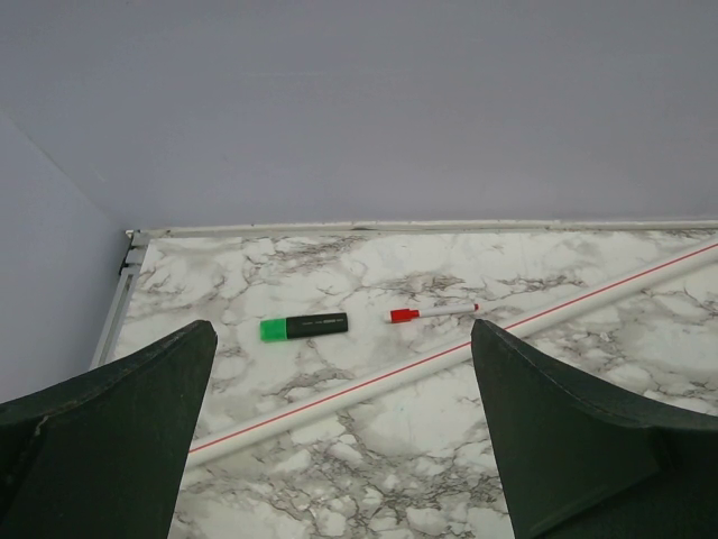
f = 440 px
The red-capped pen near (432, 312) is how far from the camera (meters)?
around 0.526 m
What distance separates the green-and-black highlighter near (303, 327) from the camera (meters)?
around 0.521 m
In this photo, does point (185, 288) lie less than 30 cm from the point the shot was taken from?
no
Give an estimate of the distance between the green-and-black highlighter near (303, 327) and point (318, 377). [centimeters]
around 6.2 cm
